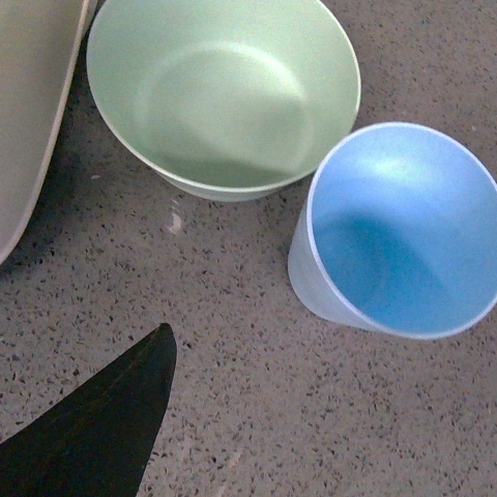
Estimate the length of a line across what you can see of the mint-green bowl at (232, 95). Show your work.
Real size: about 11.1 cm
Edges: (95, 100), (358, 100)
Size in pixels = 358 - 95 = 263 px
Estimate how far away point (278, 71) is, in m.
0.232
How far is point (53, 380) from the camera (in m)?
0.174
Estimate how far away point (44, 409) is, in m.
0.171
